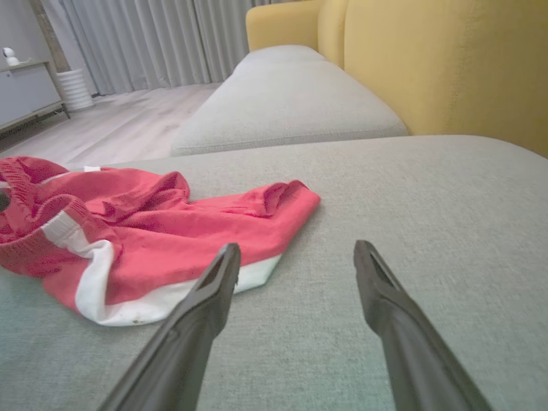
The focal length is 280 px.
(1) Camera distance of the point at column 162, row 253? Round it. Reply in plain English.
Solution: The estimated depth of the point at column 162, row 253 from the camera is 21 cm.
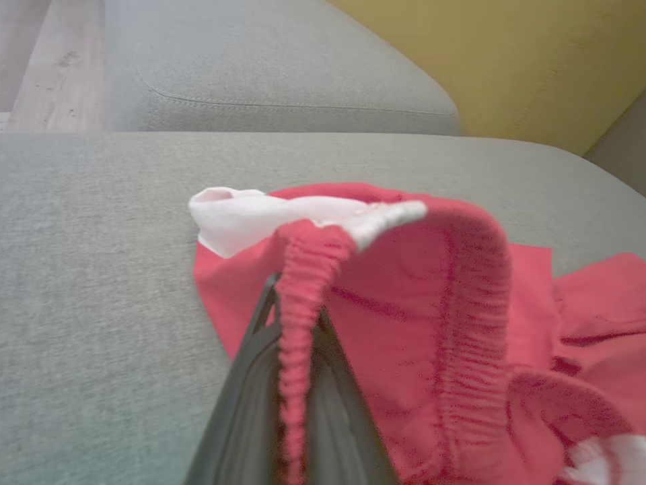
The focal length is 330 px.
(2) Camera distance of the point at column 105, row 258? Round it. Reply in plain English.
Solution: The estimated depth of the point at column 105, row 258 from the camera is 14 cm.
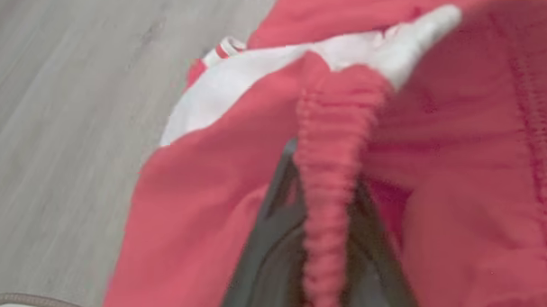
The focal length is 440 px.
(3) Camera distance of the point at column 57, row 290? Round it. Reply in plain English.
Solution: The estimated depth of the point at column 57, row 290 from the camera is 71 cm.
